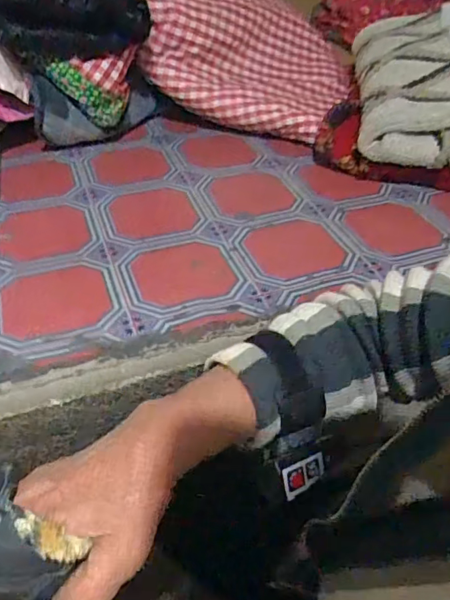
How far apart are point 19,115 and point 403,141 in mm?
652

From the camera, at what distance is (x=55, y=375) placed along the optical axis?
22.07 inches

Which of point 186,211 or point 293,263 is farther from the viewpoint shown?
point 186,211

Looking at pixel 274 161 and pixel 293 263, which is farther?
pixel 274 161

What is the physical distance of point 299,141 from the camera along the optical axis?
1.027 metres

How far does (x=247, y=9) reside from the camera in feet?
3.504

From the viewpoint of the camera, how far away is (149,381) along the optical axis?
563 millimetres

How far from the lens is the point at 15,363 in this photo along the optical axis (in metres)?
0.574

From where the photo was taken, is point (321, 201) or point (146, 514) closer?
point (146, 514)

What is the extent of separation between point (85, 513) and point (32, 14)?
0.798 metres

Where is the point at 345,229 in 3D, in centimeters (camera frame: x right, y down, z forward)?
(18.4, -10.8, 78.4)

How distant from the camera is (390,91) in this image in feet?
2.873

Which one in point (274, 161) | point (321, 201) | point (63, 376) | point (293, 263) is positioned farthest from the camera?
point (274, 161)

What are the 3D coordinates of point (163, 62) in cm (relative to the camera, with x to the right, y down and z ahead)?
(-11.5, -44.9, 99.9)

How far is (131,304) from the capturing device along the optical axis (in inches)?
25.31

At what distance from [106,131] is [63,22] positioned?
19.8 centimetres

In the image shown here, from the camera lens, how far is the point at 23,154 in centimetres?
97.1

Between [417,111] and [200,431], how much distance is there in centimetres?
69.9

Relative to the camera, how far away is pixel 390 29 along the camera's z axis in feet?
3.422

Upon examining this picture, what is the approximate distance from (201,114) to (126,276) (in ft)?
1.625

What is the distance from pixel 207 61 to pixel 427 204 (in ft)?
1.699

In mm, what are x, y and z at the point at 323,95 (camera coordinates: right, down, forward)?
(208, -430, 1089)

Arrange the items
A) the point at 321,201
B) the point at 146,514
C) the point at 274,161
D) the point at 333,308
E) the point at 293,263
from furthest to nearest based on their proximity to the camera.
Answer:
1. the point at 274,161
2. the point at 321,201
3. the point at 293,263
4. the point at 333,308
5. the point at 146,514
